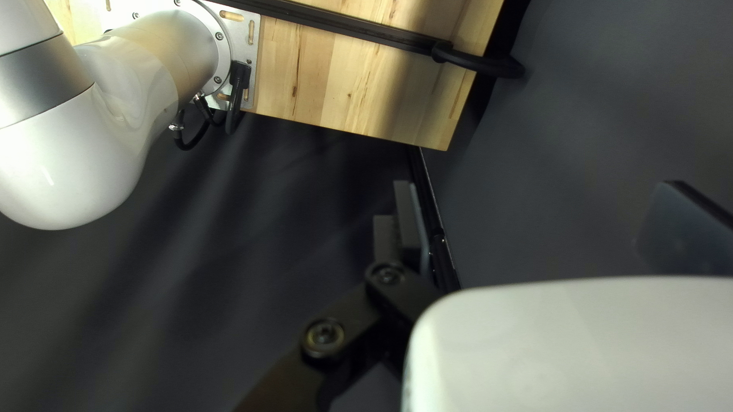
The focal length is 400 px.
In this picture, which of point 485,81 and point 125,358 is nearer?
point 125,358

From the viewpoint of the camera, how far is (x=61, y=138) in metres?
0.260

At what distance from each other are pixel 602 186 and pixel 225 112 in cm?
47.6

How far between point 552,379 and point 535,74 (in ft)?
1.846

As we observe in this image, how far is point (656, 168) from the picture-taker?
36.5 cm

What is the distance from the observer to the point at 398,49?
51.8cm

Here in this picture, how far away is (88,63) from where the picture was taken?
31.0 centimetres

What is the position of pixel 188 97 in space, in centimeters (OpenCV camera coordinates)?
(-18.9, -11.5, 43.8)

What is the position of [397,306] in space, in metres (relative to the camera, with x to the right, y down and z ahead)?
(0.008, 0.024, 0.095)

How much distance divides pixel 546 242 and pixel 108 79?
1.599 feet

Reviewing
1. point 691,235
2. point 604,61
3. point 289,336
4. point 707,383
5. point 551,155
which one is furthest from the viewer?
point 289,336

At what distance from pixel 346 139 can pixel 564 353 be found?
87.8 cm

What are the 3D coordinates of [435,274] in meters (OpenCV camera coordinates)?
(0.127, 0.126, 0.715)

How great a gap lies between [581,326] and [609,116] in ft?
1.407

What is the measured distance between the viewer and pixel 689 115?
341 millimetres

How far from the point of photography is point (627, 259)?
1.266 feet

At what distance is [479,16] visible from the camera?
0.497 meters

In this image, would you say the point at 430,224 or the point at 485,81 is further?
the point at 430,224

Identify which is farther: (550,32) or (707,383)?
(550,32)

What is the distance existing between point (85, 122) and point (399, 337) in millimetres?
270

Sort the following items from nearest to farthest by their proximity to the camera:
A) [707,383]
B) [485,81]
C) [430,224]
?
[707,383] < [485,81] < [430,224]

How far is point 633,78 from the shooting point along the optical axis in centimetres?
39.6

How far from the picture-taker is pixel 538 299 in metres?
0.076
